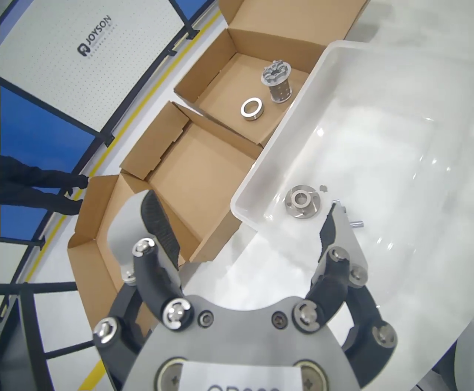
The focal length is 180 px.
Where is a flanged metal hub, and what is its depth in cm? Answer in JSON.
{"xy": [301, 200], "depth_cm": 28.8}
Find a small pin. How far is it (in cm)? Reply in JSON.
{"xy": [357, 223], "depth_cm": 25.1}
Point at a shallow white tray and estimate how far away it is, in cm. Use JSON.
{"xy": [283, 125], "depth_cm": 25.0}
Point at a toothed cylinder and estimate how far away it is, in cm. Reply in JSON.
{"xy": [278, 85], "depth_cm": 33.5}
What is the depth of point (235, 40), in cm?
44.2
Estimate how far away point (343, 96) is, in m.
0.317
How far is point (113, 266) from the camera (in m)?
0.391
